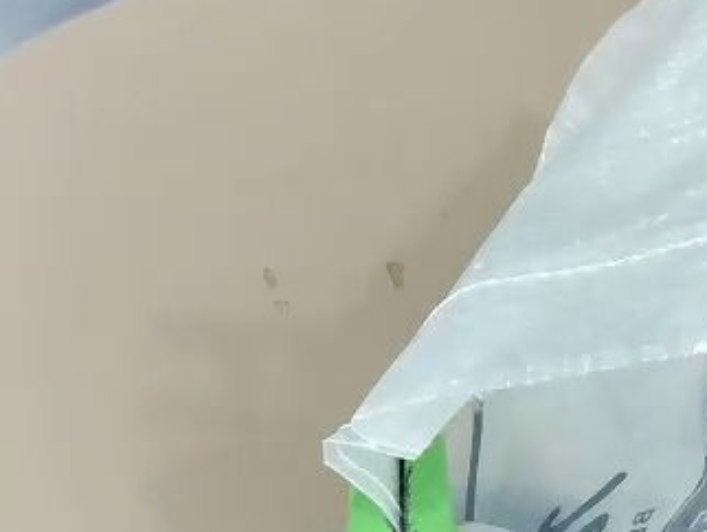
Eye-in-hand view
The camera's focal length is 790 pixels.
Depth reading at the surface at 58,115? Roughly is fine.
40 centimetres.
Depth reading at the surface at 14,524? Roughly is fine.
37 centimetres.
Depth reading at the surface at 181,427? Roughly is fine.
37 centimetres.
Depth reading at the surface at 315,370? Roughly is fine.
37 centimetres.
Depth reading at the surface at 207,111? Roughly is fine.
39 centimetres.
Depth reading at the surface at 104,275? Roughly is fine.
38 centimetres.
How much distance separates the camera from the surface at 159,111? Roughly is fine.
39 centimetres.
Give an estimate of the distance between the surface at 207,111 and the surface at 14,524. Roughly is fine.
23 centimetres.
